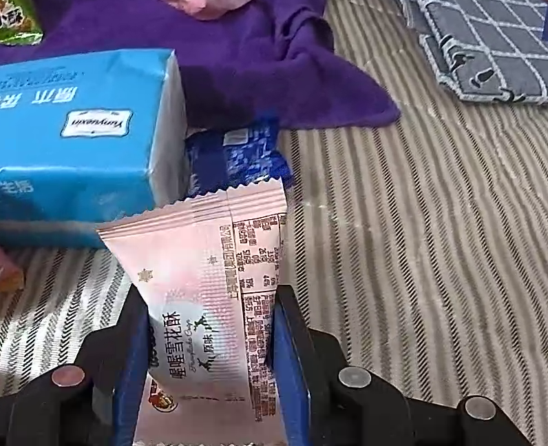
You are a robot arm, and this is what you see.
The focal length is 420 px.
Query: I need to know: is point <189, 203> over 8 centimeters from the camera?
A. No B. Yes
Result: B
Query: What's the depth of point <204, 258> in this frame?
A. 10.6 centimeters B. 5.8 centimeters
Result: A
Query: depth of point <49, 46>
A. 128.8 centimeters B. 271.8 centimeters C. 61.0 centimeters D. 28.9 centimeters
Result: D
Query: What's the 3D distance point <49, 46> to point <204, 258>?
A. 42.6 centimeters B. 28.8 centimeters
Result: B
